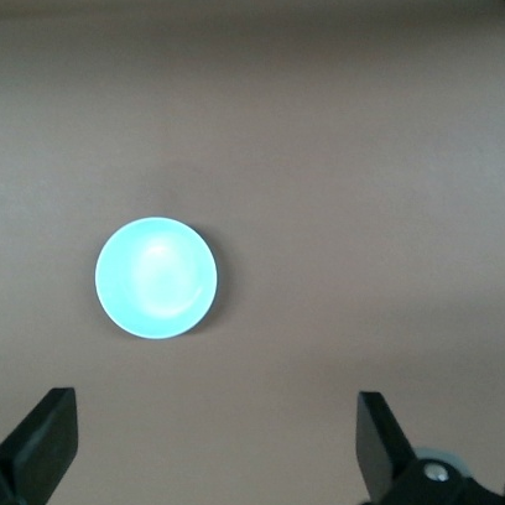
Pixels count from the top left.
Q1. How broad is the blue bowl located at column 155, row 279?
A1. about 12 cm

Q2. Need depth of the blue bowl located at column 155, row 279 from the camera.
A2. about 52 cm

